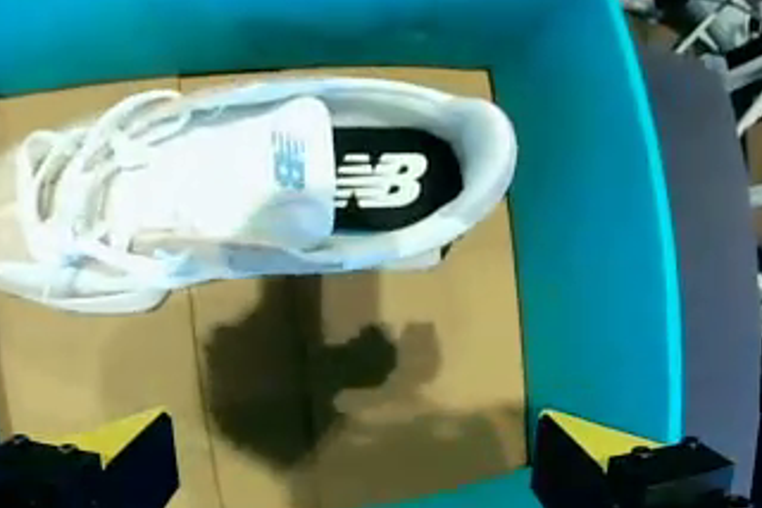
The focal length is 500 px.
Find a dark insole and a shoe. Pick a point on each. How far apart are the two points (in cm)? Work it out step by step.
Dark insole: pixel (396, 172), depth ≈ 26.6 cm
Shoe: pixel (284, 175), depth ≈ 19.4 cm
Gap across the image ≈ 5.0 cm
Depth gap = 26.6 - 19.4 = 7.2 cm
Distance = √(gap across the image² + depth gap²) = √(5.0² + 7.2²) = 8.8 cm
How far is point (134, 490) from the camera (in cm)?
9.0
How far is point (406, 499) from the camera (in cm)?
29.3
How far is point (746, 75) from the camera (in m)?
0.978
